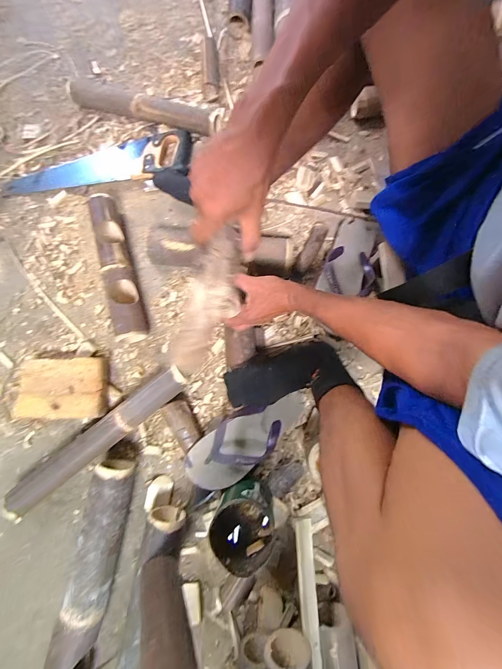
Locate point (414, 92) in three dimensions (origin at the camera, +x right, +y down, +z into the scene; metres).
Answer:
(0.210, -0.313, 0.356)

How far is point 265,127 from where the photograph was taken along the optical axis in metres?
0.26

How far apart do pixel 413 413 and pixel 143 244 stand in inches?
23.94

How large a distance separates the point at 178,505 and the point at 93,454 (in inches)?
7.26

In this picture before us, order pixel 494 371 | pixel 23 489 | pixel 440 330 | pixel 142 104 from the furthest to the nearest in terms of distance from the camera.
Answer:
pixel 142 104 > pixel 23 489 > pixel 440 330 > pixel 494 371

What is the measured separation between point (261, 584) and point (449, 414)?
0.49m

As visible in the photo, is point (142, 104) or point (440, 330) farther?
point (142, 104)

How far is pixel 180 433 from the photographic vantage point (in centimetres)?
54.3

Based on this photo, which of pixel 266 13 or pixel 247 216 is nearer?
pixel 247 216

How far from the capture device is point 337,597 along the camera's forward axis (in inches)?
21.00

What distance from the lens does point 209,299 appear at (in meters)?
0.36

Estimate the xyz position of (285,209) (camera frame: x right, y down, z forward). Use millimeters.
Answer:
(81, -295, 657)

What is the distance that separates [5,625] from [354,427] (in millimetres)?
701

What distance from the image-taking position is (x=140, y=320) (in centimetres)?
56.4

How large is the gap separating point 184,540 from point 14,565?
30.9cm

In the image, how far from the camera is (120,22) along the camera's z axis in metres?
0.71

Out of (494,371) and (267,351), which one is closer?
(494,371)

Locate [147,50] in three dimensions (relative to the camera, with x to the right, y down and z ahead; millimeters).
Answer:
(-274, -750, 713)

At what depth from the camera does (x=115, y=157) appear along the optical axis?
25.78 inches

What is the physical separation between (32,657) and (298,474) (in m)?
0.54

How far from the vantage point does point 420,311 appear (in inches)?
13.16

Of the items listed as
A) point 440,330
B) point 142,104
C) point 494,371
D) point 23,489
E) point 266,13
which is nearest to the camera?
point 494,371

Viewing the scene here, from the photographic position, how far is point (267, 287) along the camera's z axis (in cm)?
45.6
